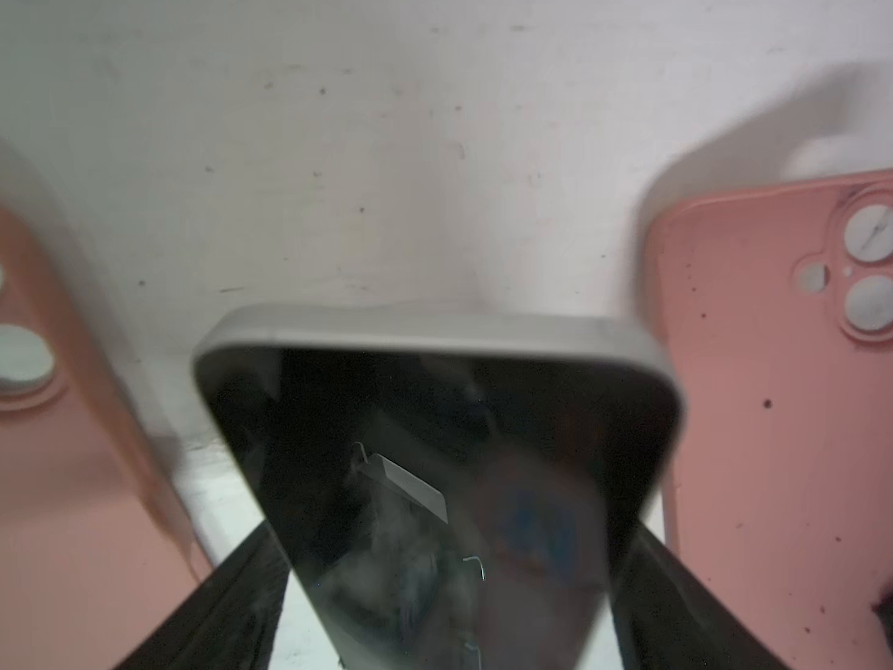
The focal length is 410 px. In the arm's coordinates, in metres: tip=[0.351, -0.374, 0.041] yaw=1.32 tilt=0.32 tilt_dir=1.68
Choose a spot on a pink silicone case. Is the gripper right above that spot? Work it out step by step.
Pink silicone case: at (825, 464)
Spot straight below the gripper: (425, 460)
Error right in the image: about 0.114 m
Error up in the image: about -0.005 m
Image right, in the arm's axes = (cos(yaw), sin(yaw)) = (cos(1.32), sin(1.32)) = (0.248, 0.969)
Image up, in the arm's axes = (-sin(yaw), cos(yaw)) = (-0.969, 0.248)
Move = error right * image right + error up * image up = 0.114 * (0.248, 0.969) + (-0.005) * (-0.969, 0.248) = (0.033, 0.109) m
New position = tip + move = (0.351, -0.374) + (0.033, 0.109) = (0.384, -0.265) m
Distance to move = sqrt(0.033^2 + 0.109^2) = 0.114 m
Lined up (within 0.02 m)? 0.114 >= 0.02, so no
